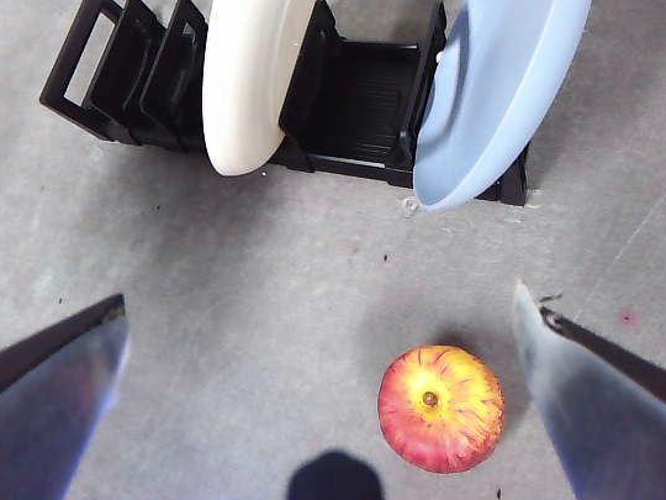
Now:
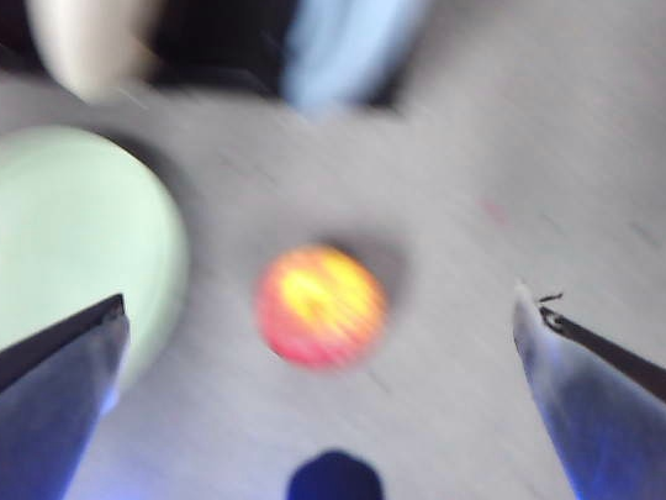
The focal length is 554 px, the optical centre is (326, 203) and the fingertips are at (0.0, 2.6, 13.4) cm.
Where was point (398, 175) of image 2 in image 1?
[524, 273]
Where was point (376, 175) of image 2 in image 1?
[501, 271]
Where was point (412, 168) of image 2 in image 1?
[538, 265]
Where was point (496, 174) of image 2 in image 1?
[630, 279]
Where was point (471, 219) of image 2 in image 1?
[602, 324]
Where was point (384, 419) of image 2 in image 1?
out of view
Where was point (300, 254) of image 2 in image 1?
[420, 346]
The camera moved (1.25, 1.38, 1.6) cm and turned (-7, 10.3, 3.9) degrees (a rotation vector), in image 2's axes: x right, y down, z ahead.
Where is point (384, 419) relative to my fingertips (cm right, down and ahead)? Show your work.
Match in image 1: out of view, so can't triangulate
Depth ≈ 34.9 cm
Right of the camera = (x − centre x) × depth ÷ focal length = (384 − 326) × 34.9 ÷ 554 = 3.7 cm
Down from the camera = (y − centre y) × depth ÷ focal length = (419 − 203) × 34.9 ÷ 554 = 13.6 cm
From the fingertips = (right, down, depth) − fingertips = (3.7, 13.6, 34.9) − (0.0, 2.6, 13.4) = (3.7, 11.0, 21.5) cm
Between the fingers? no
